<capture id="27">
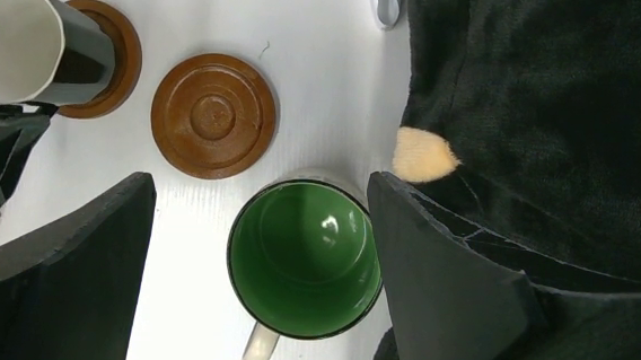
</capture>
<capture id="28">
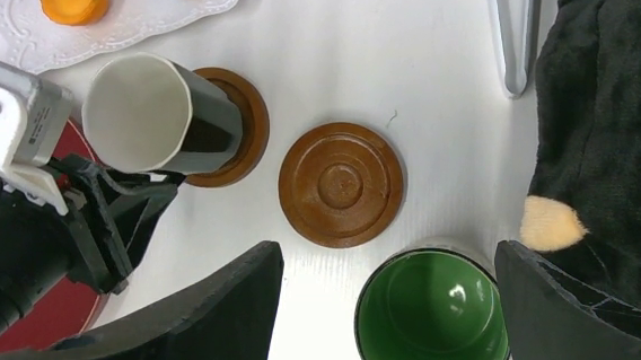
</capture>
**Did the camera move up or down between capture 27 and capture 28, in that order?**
up

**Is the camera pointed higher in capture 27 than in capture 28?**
no

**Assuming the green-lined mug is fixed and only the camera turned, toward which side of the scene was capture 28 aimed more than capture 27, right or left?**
left

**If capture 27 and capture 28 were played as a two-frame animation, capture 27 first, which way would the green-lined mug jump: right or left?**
right

